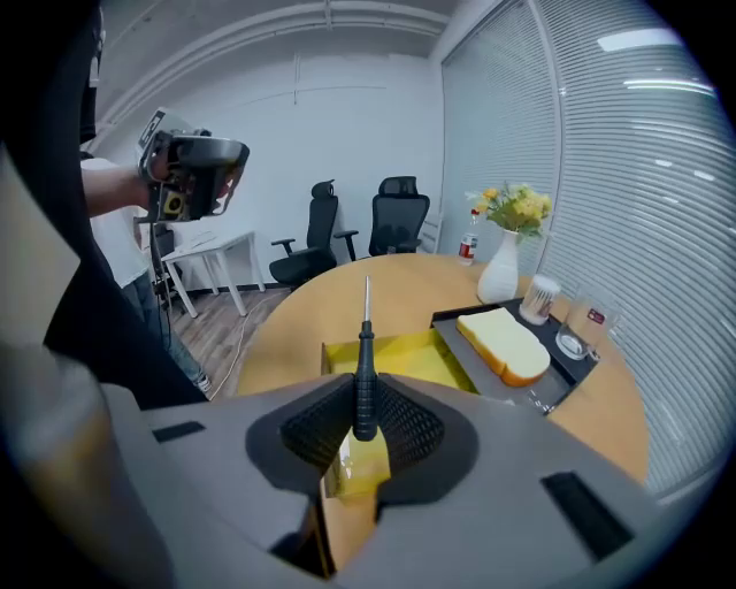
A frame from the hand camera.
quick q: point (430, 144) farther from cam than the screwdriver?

Yep

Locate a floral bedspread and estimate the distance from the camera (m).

The camera can't see the floral bedspread from here.

